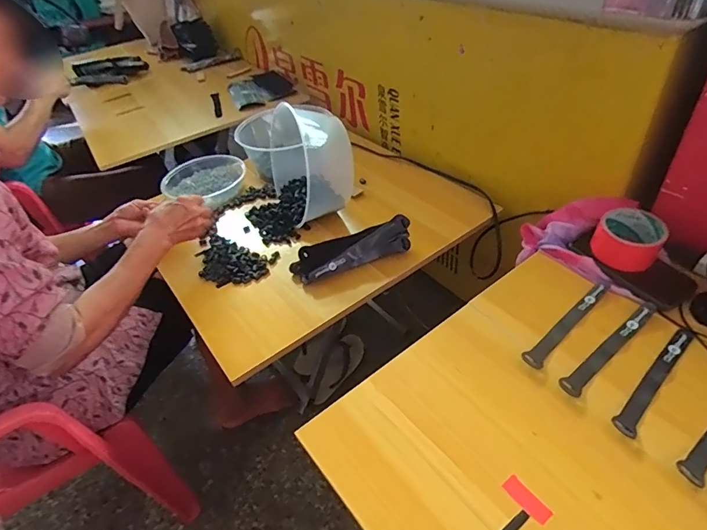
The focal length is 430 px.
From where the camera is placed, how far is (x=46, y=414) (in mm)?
660

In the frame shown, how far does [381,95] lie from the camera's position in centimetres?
108.6

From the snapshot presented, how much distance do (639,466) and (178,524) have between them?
96.7 cm

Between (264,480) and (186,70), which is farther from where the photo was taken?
(186,70)

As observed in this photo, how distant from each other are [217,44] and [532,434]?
1.861 m

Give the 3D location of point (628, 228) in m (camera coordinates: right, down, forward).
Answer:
(0.412, -0.054, 0.630)

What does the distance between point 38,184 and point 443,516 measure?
1.474 meters

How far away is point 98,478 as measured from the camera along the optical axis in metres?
1.090

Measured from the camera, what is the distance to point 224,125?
4.325 ft

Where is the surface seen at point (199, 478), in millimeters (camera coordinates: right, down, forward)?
(-375, 523, 1051)

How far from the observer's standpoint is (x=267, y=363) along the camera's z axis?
0.648 meters

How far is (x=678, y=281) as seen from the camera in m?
0.589

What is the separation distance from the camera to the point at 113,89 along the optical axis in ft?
5.053

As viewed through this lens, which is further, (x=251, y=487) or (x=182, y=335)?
(x=251, y=487)

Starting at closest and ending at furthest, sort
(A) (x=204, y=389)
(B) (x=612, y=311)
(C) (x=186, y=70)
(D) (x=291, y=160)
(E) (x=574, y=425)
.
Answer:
(E) (x=574, y=425), (B) (x=612, y=311), (D) (x=291, y=160), (A) (x=204, y=389), (C) (x=186, y=70)

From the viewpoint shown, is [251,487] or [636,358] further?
[251,487]

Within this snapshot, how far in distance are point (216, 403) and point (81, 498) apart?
0.369 meters

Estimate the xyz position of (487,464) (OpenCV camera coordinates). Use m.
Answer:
(0.144, 0.213, 0.447)

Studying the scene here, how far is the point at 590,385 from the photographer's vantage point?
0.495 metres

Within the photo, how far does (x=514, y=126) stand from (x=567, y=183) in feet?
0.537

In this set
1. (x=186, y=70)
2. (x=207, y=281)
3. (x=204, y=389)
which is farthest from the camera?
(x=186, y=70)

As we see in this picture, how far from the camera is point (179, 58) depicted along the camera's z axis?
181.6 centimetres

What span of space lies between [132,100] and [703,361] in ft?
5.519
